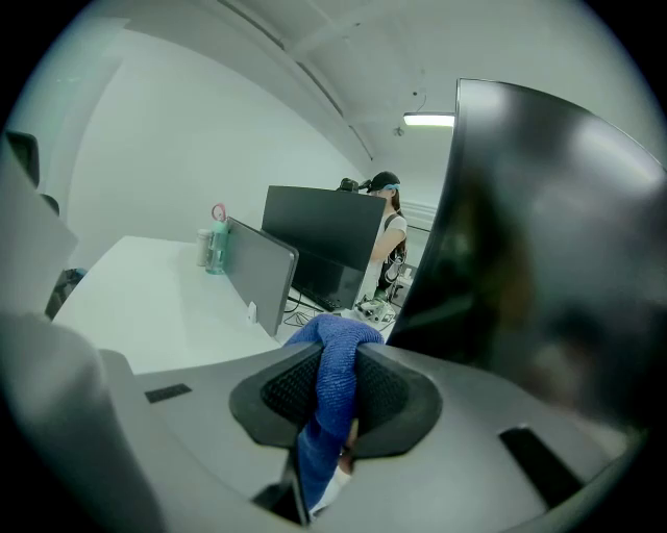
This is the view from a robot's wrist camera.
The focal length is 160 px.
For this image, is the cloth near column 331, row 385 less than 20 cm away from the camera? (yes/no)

Yes

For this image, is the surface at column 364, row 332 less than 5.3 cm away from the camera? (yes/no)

No

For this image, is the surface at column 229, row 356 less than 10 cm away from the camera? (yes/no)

No

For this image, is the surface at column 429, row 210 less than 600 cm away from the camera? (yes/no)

Yes

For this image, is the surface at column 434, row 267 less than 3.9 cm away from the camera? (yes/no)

No

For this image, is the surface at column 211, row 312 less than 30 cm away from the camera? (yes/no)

No

